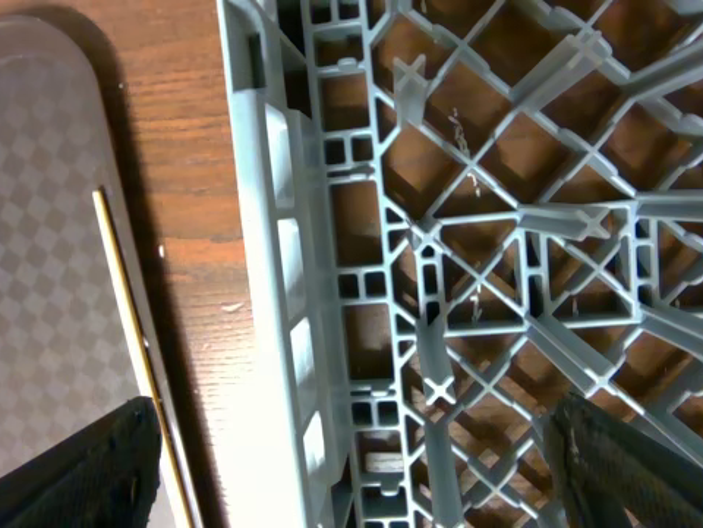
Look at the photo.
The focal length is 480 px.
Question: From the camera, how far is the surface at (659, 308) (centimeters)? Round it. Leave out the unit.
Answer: 24

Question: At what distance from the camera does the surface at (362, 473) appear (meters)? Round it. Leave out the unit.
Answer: 0.27

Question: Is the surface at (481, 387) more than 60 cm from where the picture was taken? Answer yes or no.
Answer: No

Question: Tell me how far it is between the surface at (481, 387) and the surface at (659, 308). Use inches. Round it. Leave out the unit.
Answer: 4

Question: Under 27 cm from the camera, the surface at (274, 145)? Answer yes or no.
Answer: Yes

